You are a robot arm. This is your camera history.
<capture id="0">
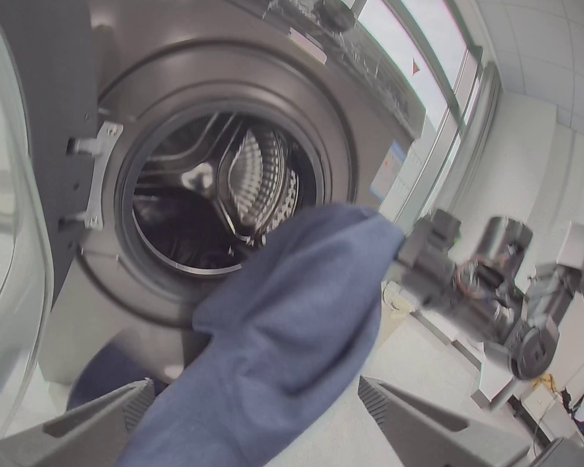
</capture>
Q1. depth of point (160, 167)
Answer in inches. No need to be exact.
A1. Around 18 inches

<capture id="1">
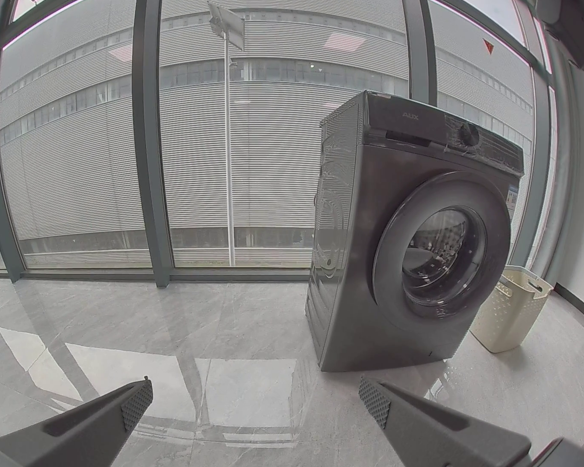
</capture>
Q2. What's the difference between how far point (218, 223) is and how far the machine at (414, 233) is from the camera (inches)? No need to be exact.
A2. Around 28 inches

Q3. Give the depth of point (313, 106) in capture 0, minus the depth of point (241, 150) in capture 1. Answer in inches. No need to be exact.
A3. -33 inches

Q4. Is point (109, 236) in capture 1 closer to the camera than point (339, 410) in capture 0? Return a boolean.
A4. False

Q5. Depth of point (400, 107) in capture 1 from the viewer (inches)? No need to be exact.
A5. Around 18 inches

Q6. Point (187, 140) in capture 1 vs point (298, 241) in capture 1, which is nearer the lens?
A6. Point (187, 140) in capture 1

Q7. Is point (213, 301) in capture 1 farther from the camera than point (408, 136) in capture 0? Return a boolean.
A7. True

